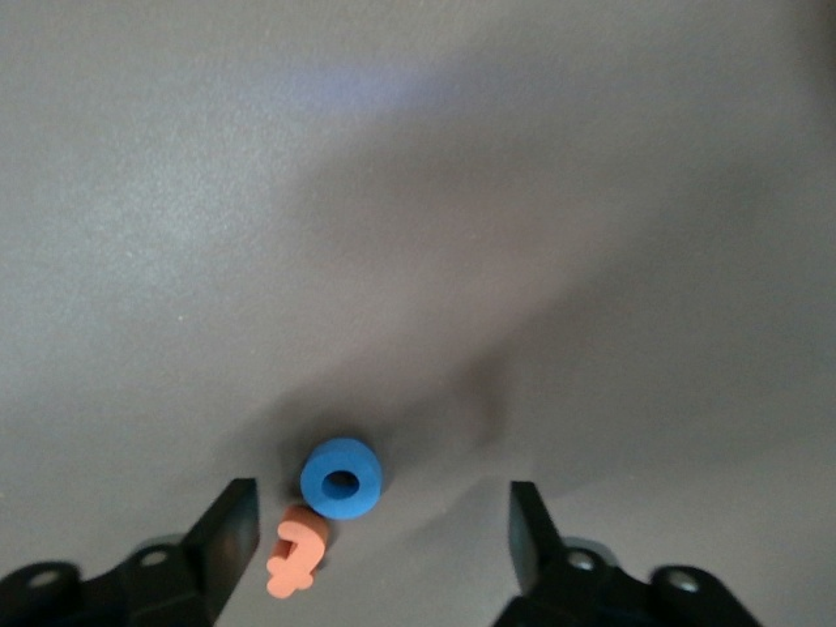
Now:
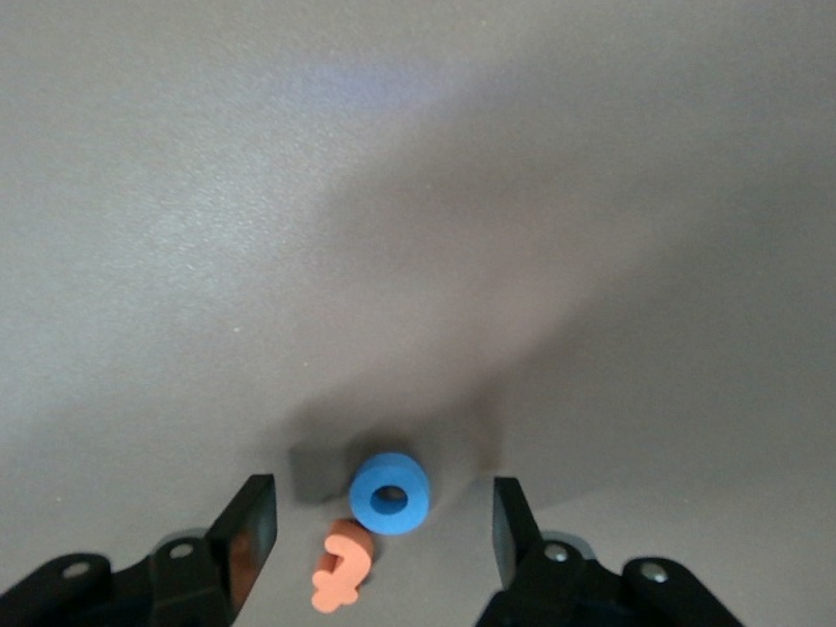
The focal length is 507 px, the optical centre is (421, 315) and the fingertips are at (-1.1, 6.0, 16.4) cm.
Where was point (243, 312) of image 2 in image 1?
[186, 300]
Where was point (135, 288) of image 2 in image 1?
[71, 276]
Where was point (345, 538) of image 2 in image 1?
[298, 524]
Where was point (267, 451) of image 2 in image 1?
[217, 439]
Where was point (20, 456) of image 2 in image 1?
out of view
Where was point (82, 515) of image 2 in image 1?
[28, 510]
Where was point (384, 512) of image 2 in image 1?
[336, 497]
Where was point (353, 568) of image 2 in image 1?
[307, 554]
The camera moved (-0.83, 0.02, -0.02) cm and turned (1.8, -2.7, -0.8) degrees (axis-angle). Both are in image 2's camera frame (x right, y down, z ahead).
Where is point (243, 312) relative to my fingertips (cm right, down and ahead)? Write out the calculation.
Match in image 1: (186, 300)
Lens distortion: small
With the camera's turn undone = (186, 300) rotated by (-1.8, 2.7, 0.8) degrees = (215, 313)
Disparity in x = 215 - 243 = -28 px
Pixels from centre = 215 - 421 = -206 px
Depth = (focal length * move right - pixels from centre * move ahead) / disparity = (507 * (-0.83) - (-206) * (-0.02)) / (-28) = (-420.81 - 4.12) / (-28) = -424.93 / (-28) = 15.2 cm
Right of the camera = (x - centre x) * depth / focal length = (243 - 421) * 15.2 / 507 = -5.3 cm
Down from the camera = (y - centre y) * depth / focal length = (312 - 315) * 15.2 / 507 = -0.1 cm
From the fingertips = (right, down, depth) - fingertips = (-5.3, -0.1, 15.2) - (-1.1, 6.0, 16.4) = (-4.2, -6.1, -1.2) cm
Between the fingers? no
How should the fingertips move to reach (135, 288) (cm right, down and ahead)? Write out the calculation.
Match in image 1: (71, 276)
Lens distortion: small
With the camera's turn undone = (71, 276) rotated by (-1.8, 2.7, 0.8) degrees = (106, 288)
Disparity in x = 106 - 135 = -29 px
Pixels from centre = 106 - 421 = -315 px
Depth = (focal length * move right - pixels from centre * move ahead) / disparity = (507 * (-0.83) - (-315) * (-0.02)) / (-29) = (-420.81 - 6.3) / (-29) = -427.11 / (-29) = 14.7 cm
Right of the camera = (x - centre x) * depth / focal length = (135 - 421) * 14.7 / 507 = -8.3 cm
Down from the camera = (y - centre y) * depth / focal length = (288 - 315) * 14.7 / 507 = -0.8 cm
From the fingertips = (right, down, depth) - fingertips = (-8.3, -0.8, 14.7) - (-1.1, 6.0, 16.4) = (-7.2, -6.8, -1.7) cm
Between the fingers? no
